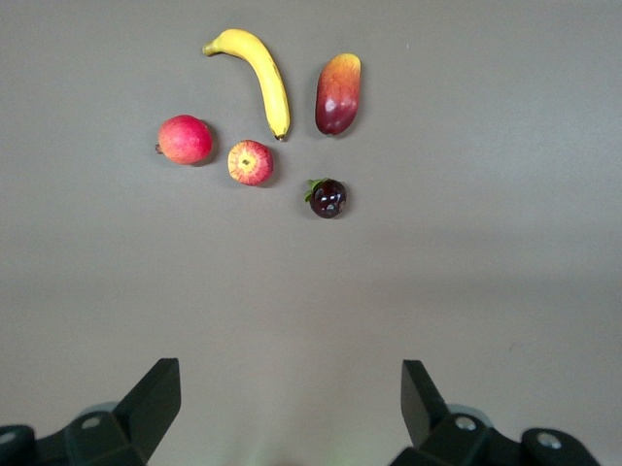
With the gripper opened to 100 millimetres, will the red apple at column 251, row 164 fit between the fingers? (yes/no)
yes
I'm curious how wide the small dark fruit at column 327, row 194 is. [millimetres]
63 millimetres
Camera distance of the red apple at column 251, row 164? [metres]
0.562 metres
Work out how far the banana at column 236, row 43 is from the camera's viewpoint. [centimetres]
56.7 centimetres
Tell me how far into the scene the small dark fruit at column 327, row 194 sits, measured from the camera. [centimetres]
57.3 centimetres
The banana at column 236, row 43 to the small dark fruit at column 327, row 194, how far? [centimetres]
26.7 centimetres
